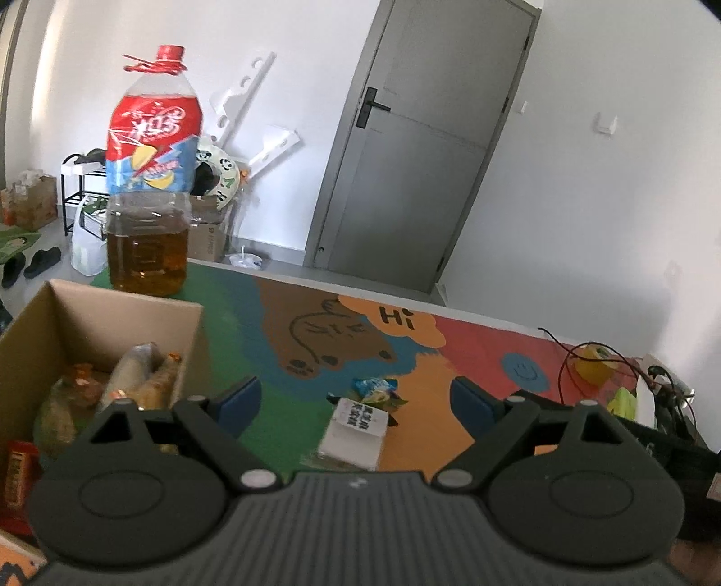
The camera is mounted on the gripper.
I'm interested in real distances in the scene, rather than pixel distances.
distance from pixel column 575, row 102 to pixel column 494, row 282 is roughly 95.4 cm
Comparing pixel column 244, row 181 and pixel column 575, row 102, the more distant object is pixel column 244, row 181.
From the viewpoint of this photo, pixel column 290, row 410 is 29.9 cm away.
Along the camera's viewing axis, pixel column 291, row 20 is 122.2 cm out.
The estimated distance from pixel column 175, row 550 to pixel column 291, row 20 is 189.6 cm.
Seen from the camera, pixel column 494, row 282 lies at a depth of 152.9 cm.
